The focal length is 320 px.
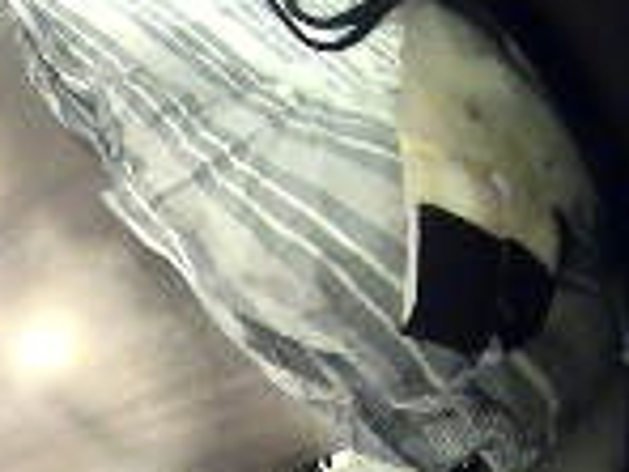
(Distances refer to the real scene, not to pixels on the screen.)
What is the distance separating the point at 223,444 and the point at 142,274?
168 mm

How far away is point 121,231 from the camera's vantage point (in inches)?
8.64

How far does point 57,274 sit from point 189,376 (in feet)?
0.458

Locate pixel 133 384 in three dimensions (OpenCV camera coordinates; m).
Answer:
(-0.136, 0.118, 0.220)

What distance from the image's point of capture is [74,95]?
0.189 meters

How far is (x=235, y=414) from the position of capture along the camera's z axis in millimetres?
252

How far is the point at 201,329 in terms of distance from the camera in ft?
0.788

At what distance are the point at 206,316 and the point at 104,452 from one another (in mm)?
169

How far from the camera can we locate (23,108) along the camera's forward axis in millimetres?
196

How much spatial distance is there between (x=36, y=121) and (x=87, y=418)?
268mm

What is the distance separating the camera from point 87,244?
0.209 meters

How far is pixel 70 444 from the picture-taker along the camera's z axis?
19.5 centimetres

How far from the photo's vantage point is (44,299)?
7.62 inches

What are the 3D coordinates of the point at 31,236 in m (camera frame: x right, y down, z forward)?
(-0.202, -0.020, 0.193)

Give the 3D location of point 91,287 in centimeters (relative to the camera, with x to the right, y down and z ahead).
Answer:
(-16.1, 2.9, 20.9)

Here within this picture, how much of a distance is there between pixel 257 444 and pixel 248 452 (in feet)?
0.039

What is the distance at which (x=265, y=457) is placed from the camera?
26.5 cm

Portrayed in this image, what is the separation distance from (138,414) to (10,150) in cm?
25.5
